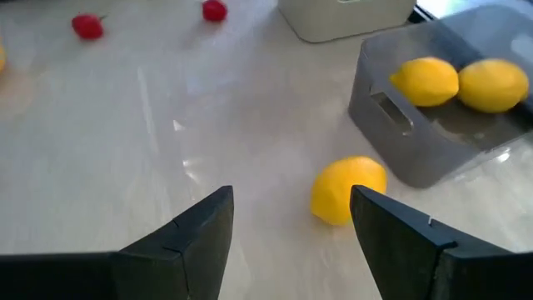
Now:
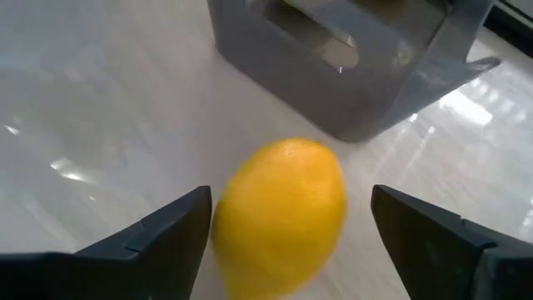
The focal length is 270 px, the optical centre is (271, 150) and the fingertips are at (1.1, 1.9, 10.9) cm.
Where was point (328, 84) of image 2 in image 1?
[398, 142]
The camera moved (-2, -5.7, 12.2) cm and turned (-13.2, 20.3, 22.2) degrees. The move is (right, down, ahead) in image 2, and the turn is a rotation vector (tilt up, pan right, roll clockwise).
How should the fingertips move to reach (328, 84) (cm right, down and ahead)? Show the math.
Match in image 1: (398, 142)
Lens distortion: small
With the camera's turn undone = (398, 142) rotated by (13.2, -20.3, -22.2) degrees = (276, 54)
Parallax in x = 276 - 328 = -52 px
Pixels from centre = 276 - 271 = 5 px
Depth = (focal length * move right - pixels from centre * move ahead) / parallax = (270 * (-2) - 5 * 12.2) / (-52) = (-540 - 61) / (-52) = -601 / (-52) = 11.6 cm
Right of the camera = (x - centre x) * depth / focal length = (328 - 271) * 11.6 / 270 = 2.4 cm
Down from the camera = (y - centre y) * depth / focal length = (84 - 150) * 11.6 / 270 = -2.8 cm
From the fingertips = (right, down, depth) - fingertips = (2.4, -2.8, 11.6) - (1.1, 1.9, 10.9) = (1.3, -4.7, 0.7) cm
Between the fingers? no
